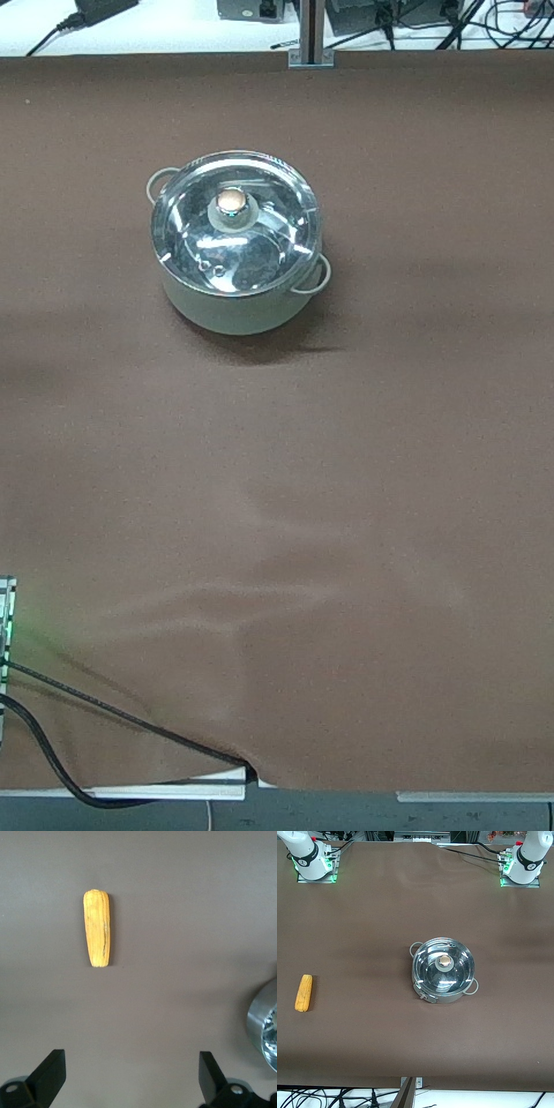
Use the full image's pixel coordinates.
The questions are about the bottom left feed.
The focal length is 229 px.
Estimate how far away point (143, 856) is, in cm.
45.9
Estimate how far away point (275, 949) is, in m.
0.513
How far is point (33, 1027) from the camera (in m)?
0.551
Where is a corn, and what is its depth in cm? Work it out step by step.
Location: (96, 928)
Edge pixels: (95, 889), (98, 966)
Apparent size = √((98 − 95)² + (966 − 889)²) = 77 px
True size ≈ 15.3 cm
Depth = focal length × true size / apparent size = 229 × 15.3 / 77 = 45.5 cm
